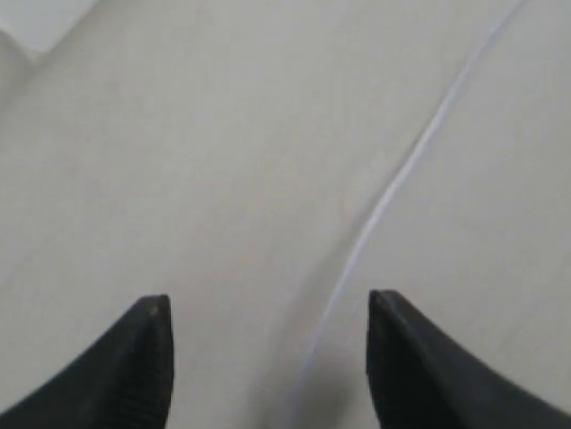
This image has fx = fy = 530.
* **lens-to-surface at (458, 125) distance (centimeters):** 13.8
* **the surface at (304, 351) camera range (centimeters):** 13.6
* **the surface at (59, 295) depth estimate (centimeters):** 13.4
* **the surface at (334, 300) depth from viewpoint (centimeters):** 13.6
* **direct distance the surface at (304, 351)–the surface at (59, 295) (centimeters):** 6.4
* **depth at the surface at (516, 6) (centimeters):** 13.8
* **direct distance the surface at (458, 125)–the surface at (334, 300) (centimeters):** 5.5
